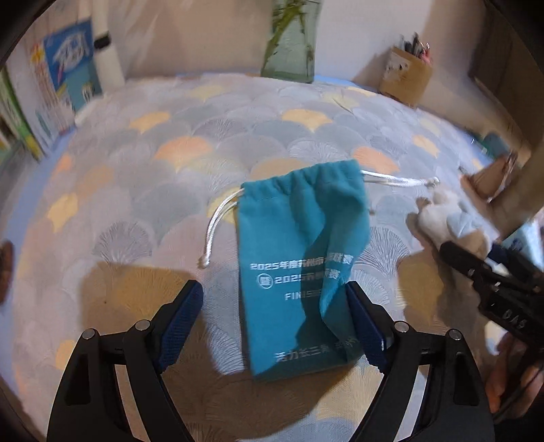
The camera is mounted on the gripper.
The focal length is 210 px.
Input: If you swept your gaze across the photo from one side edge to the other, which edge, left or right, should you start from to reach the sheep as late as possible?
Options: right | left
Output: left
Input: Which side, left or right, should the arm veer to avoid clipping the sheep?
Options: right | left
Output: left
